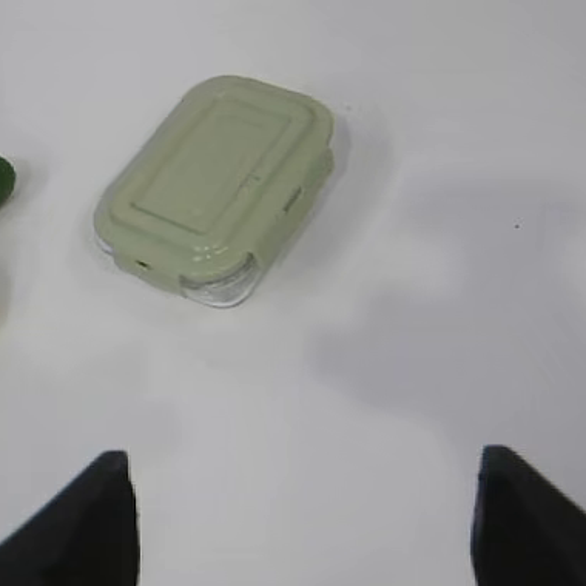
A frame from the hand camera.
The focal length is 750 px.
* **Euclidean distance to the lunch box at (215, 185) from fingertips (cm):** 32.1
